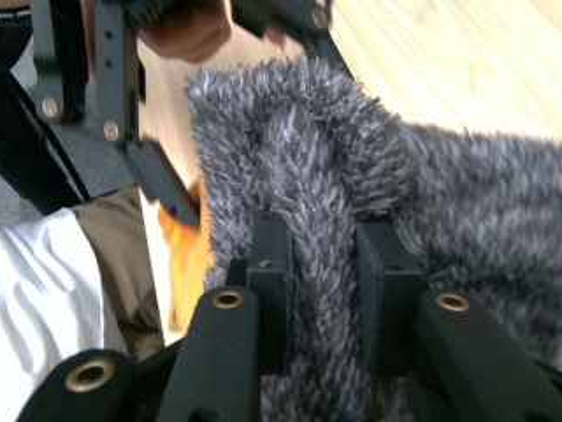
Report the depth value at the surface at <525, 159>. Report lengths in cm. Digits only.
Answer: 8.2
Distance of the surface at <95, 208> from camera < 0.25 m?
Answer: No.
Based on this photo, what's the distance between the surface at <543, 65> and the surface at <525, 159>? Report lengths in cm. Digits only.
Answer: 23.0
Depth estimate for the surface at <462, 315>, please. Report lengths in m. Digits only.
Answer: 0.065
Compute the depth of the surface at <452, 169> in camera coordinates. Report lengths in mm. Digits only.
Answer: 85
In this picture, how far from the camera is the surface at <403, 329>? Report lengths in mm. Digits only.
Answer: 74
